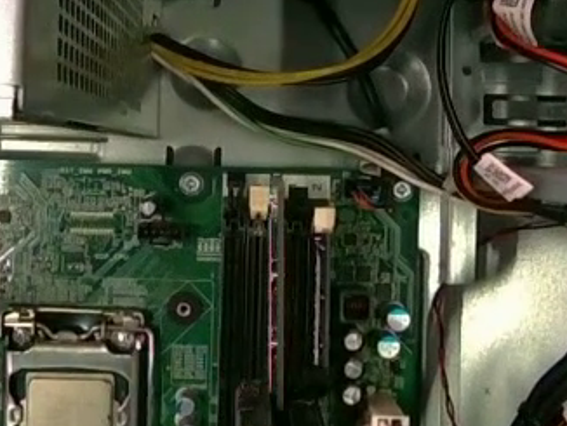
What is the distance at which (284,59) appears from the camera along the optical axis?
245 mm

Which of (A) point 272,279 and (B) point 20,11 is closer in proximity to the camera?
(B) point 20,11

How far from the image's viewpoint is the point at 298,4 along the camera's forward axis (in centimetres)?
24.4

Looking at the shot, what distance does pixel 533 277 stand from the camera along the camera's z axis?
26.1 centimetres

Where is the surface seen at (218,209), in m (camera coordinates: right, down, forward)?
(-0.023, -0.002, 0.239)

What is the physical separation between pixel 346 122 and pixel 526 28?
0.257 feet

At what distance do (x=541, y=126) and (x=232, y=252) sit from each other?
0.12m

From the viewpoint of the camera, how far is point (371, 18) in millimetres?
246

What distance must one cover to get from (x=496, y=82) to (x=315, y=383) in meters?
0.12

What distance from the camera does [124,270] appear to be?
0.782 feet

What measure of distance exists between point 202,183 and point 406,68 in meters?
0.08

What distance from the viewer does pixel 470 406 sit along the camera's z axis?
0.859 ft

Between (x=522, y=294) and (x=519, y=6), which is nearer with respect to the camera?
(x=519, y=6)

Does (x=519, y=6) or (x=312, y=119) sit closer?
(x=519, y=6)

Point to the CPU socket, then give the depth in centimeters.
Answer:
(72,404), 23.6 centimeters

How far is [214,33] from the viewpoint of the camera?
24.3 cm

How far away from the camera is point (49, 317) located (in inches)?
9.29

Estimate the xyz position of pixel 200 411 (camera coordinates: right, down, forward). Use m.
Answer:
(-0.029, 0.067, 0.243)
